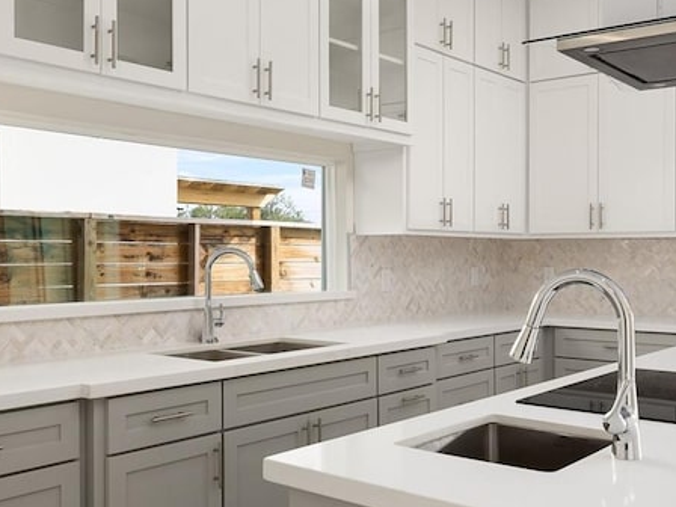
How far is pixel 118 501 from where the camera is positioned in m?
2.30

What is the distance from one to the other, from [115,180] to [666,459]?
2.36 m

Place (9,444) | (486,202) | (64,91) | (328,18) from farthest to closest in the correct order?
(486,202) → (328,18) → (64,91) → (9,444)

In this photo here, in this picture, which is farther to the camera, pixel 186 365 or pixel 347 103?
pixel 347 103

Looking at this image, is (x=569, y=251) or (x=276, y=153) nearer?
(x=276, y=153)

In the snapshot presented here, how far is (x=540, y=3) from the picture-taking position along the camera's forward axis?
15.7 ft

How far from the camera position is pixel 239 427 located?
2639mm

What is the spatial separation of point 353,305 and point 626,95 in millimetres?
1939

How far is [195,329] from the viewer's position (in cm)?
328

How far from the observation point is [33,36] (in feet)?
7.91

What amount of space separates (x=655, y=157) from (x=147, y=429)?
3195mm

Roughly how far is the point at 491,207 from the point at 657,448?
3.12 meters

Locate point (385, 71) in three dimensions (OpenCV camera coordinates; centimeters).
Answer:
(23, -86, 377)

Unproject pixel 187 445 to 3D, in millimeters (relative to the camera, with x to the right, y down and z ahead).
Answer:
(-469, 602, 2488)

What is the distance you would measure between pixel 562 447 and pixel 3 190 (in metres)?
2.10

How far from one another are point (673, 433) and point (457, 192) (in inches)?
109

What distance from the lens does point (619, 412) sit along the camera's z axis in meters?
1.36

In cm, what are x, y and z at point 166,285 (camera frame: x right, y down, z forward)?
(-71, 13, 331)

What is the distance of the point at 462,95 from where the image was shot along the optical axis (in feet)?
14.1

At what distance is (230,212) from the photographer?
3.59m

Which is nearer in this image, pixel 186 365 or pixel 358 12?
pixel 186 365

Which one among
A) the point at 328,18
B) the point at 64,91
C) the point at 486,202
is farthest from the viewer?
the point at 486,202

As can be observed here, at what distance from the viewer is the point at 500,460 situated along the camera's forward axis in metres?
1.77
